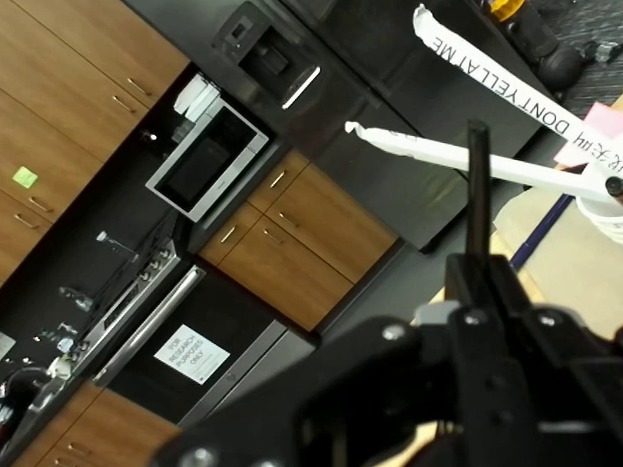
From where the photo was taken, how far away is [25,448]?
120.03 inches

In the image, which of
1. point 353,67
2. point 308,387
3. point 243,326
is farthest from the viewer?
point 243,326

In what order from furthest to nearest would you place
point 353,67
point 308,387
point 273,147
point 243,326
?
1. point 243,326
2. point 273,147
3. point 353,67
4. point 308,387

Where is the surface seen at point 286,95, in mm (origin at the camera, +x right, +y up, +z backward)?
(-99, 562, -2322)

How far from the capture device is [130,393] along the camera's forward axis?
293.5 cm

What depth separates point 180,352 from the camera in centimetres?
286.6

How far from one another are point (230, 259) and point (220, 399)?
77.4cm

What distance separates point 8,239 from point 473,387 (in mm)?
3064

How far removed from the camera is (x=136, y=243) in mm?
3092

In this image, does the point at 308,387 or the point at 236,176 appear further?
the point at 236,176

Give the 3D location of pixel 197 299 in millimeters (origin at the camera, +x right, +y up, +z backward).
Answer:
(-531, -315, -2759)

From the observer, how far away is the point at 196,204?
2.76 m

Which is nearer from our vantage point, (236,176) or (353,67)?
(353,67)

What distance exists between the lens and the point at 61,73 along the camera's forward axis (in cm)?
257.7

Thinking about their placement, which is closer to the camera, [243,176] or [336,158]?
[336,158]

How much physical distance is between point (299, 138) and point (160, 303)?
1.02 meters

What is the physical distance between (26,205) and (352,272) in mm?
1536

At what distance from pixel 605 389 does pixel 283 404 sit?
0.05m

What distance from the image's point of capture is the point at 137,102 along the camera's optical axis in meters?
2.65

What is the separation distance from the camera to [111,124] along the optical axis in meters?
2.68

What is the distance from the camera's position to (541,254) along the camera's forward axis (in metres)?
0.53

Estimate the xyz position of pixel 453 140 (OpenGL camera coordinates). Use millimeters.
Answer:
(626, 409, -2425)

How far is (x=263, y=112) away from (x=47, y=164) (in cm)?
107.6
